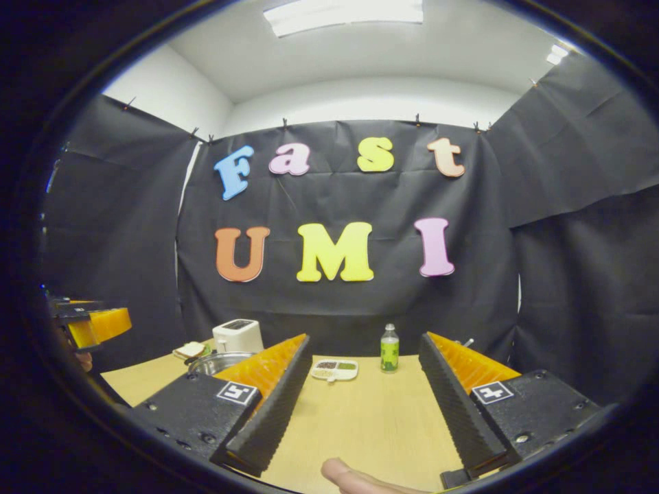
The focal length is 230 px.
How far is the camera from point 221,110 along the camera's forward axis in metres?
1.963

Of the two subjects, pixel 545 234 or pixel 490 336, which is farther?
pixel 490 336

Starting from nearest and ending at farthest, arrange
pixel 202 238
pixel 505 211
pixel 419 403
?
pixel 419 403 → pixel 505 211 → pixel 202 238

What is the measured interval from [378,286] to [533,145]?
1.125 m

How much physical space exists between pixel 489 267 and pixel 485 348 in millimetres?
470

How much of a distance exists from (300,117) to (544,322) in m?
2.113

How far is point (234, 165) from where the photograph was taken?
120.0 centimetres

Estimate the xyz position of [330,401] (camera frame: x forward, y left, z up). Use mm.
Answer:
(484, 20, -495)

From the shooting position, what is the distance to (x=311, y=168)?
44.91 inches

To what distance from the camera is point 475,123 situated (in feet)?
3.705

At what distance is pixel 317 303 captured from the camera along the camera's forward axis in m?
0.987

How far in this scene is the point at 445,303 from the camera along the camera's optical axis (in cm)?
88.3

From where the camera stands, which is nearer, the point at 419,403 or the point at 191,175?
the point at 419,403

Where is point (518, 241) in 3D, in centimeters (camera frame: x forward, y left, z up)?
(78.3, -91.4, 3.7)

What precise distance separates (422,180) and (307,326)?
3.289ft

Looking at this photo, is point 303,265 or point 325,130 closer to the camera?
point 303,265

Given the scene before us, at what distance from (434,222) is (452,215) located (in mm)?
104

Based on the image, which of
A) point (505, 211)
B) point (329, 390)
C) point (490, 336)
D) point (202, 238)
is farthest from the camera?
point (202, 238)

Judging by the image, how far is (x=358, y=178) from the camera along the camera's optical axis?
110.3cm

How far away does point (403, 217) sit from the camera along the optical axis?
39.77 inches

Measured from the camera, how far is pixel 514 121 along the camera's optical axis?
687 millimetres

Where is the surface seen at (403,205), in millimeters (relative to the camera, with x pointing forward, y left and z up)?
(1022, -357, 235)

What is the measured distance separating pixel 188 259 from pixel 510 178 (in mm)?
1857
